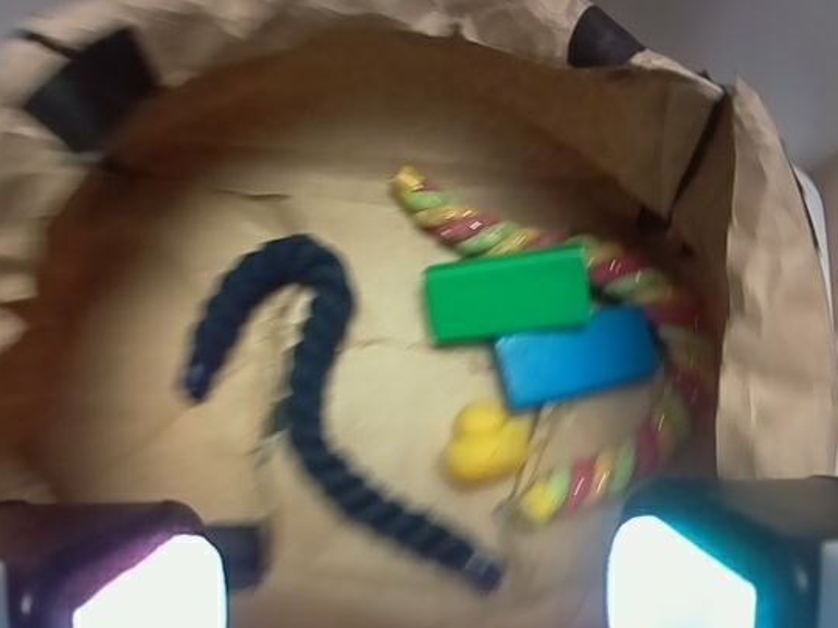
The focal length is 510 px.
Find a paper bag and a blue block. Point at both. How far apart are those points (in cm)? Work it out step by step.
Paper bag: pixel (106, 346), depth ≈ 22.4 cm
Blue block: pixel (579, 355), depth ≈ 21.0 cm
Offset in the image plane ≈ 20.5 cm
Depth offset = 22.4 − 21.0 = 1.4 cm
Distance = √(offset in the image plane² + depth offset²) = √(20.5² + 1.4²) = 20.5 cm
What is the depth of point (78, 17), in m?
0.15
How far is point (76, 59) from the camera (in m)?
0.15
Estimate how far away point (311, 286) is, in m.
0.23
